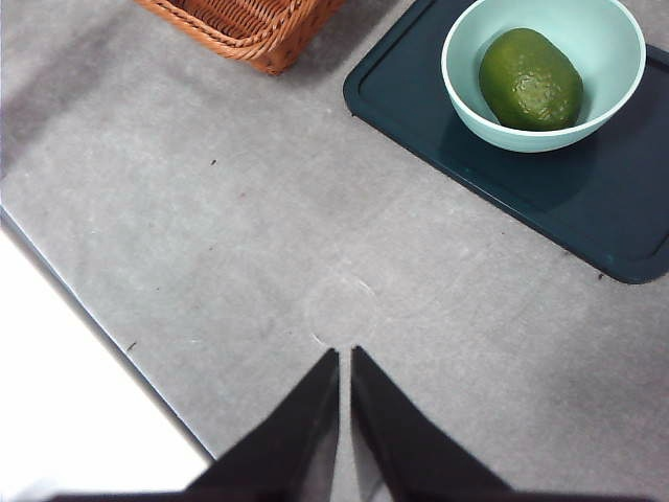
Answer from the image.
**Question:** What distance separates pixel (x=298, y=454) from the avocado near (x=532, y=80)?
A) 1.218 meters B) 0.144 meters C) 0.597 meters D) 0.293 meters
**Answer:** D) 0.293 meters

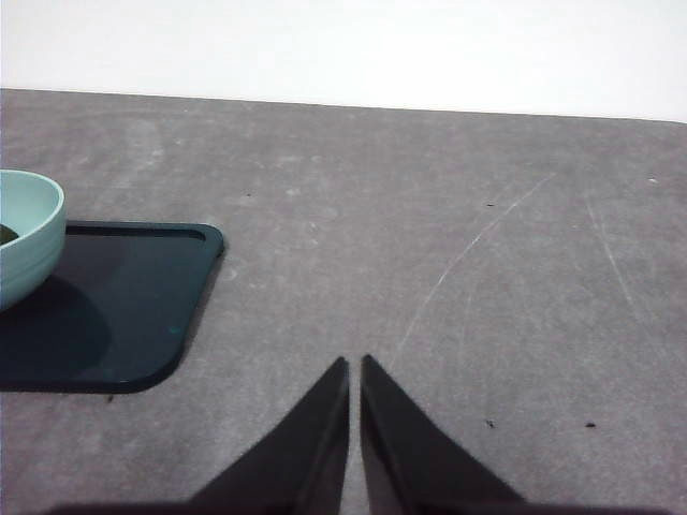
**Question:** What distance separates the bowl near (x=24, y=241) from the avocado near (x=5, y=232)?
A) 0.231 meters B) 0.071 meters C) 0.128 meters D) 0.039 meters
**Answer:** D) 0.039 meters

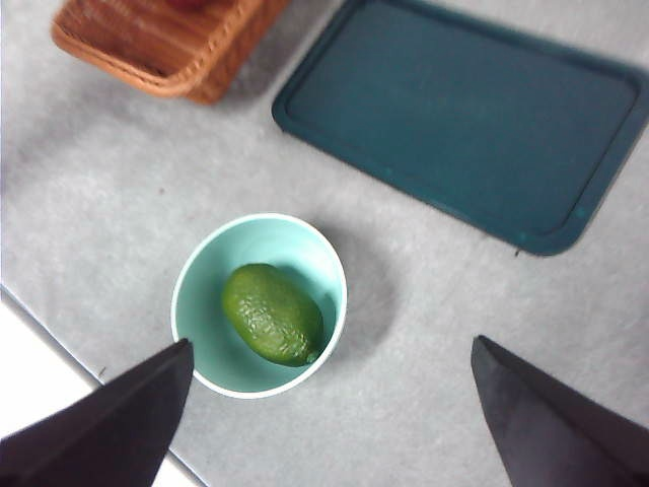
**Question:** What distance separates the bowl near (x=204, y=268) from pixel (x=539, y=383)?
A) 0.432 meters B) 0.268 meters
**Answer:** B) 0.268 meters

